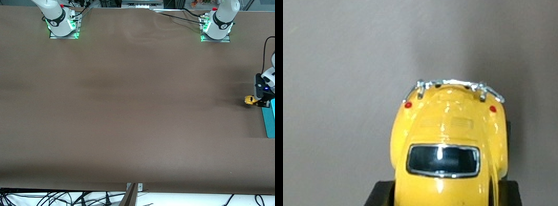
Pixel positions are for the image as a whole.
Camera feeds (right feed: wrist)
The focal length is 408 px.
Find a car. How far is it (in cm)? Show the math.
Location: (446, 187)
Endpoints: (394, 188), (500, 188)
Span in pixels = 500 − 394 = 106 px
True span ≈ 3.8 cm
Distance = focal length × true span / span in pixels = 408 × 3.8 / 106 = 14.6 cm
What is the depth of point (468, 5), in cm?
27.2
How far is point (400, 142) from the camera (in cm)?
15.6
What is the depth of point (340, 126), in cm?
27.9
